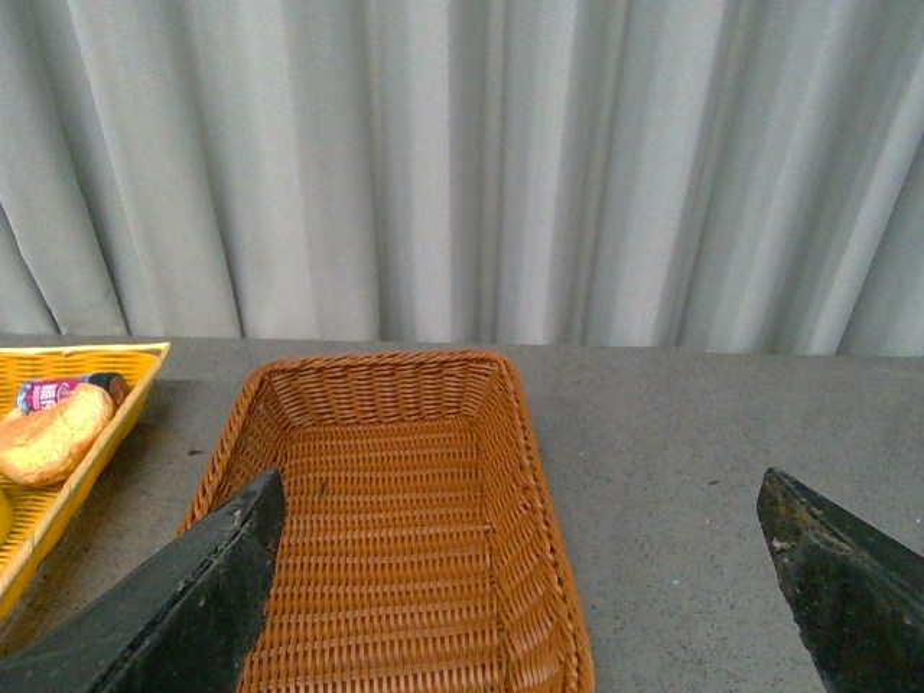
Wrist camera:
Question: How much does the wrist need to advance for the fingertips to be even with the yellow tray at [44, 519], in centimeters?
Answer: 20.1 cm

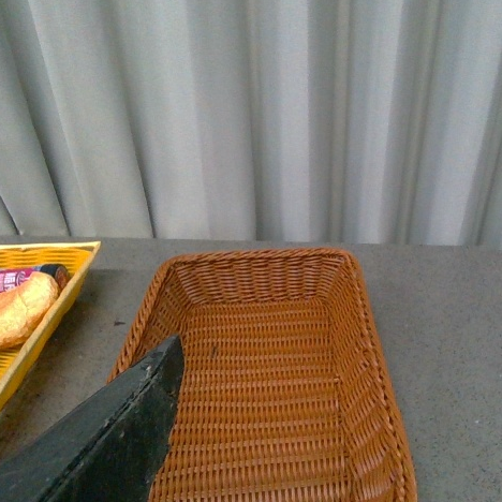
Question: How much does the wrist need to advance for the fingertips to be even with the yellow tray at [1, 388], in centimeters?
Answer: 18.7 cm

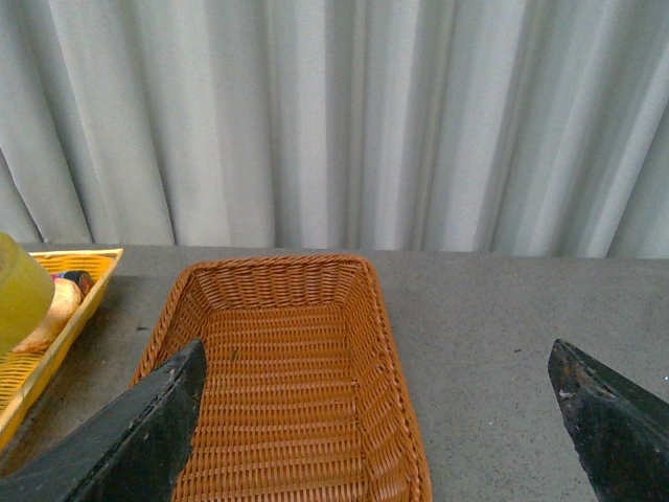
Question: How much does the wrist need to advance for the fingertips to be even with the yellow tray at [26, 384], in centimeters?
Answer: 19.2 cm

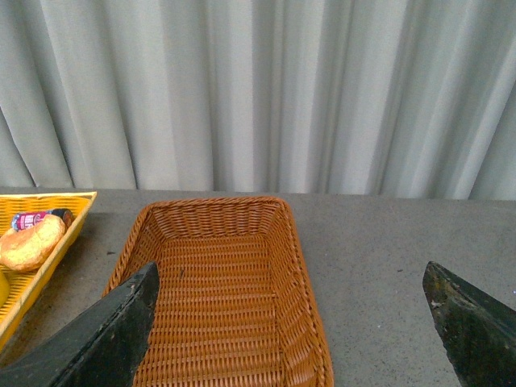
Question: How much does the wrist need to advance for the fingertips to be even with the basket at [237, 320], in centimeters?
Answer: 19.2 cm

